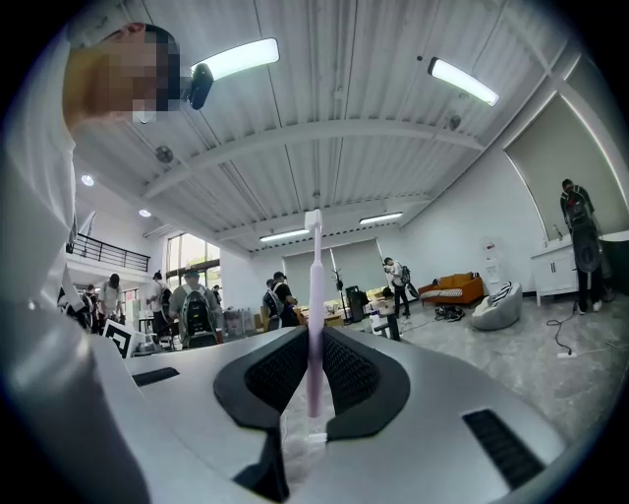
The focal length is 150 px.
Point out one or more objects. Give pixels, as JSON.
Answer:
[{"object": "toothbrush", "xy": [315, 294]}]

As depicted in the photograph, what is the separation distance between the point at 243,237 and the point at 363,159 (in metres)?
3.441

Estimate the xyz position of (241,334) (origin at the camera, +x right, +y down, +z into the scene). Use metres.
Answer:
(-2.200, 2.379, 3.834)

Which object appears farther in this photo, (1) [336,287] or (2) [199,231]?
(1) [336,287]

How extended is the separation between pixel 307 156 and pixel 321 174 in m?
0.470

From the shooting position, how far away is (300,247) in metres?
5.077

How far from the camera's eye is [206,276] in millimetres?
5123

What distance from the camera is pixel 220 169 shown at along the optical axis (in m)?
1.662

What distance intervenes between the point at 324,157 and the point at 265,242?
3.301m

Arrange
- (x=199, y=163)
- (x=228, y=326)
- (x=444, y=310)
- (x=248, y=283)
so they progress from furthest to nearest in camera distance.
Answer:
(x=248, y=283), (x=228, y=326), (x=444, y=310), (x=199, y=163)

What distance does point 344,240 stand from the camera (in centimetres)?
511.5

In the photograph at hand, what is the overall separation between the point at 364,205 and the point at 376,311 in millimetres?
3247

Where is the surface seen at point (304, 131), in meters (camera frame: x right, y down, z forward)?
(-0.118, -1.306, 1.312)

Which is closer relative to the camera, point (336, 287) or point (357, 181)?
point (357, 181)

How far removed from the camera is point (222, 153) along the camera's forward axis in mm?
1287

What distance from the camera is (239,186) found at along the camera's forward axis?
206.9 centimetres

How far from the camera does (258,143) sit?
4.245 ft

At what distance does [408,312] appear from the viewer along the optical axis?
3387mm
